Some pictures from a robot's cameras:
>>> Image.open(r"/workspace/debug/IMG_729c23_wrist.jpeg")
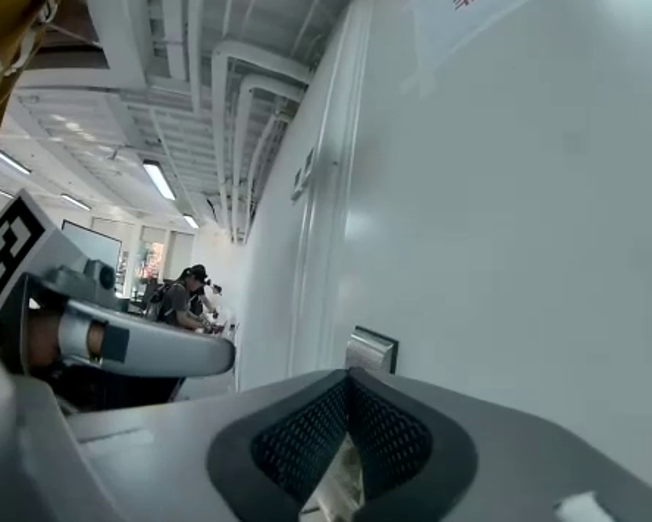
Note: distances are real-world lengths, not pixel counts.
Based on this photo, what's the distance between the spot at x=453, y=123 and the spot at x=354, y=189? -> About 17.8 cm, straight-line.
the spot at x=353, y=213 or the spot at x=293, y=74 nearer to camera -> It's the spot at x=353, y=213.
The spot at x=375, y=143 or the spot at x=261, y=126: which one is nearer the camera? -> The closer one is the spot at x=375, y=143.
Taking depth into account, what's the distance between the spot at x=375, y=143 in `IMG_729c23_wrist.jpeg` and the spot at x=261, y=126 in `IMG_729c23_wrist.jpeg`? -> About 139.2 cm, straight-line.
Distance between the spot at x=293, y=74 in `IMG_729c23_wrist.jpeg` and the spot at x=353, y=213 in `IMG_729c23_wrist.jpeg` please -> Roughly 108.7 cm in a straight line.
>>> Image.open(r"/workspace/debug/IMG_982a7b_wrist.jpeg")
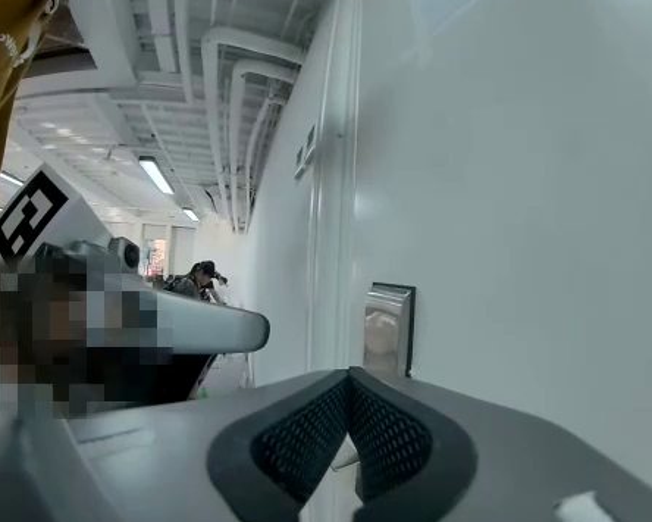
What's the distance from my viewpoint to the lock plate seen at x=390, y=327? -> Roughly 20.6 cm.
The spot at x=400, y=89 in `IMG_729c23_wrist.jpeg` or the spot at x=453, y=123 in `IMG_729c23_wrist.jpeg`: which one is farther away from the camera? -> My answer is the spot at x=400, y=89 in `IMG_729c23_wrist.jpeg`.
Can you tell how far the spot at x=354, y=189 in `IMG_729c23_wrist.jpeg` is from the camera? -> That's 32.4 cm.
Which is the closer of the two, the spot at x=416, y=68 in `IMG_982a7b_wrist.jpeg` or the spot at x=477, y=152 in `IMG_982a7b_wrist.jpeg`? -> The spot at x=477, y=152 in `IMG_982a7b_wrist.jpeg` is closest.
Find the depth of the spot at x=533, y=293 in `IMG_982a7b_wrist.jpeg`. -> Roughly 9.3 cm from the viewpoint.
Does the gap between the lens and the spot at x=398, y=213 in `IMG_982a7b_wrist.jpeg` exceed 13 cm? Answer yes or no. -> yes
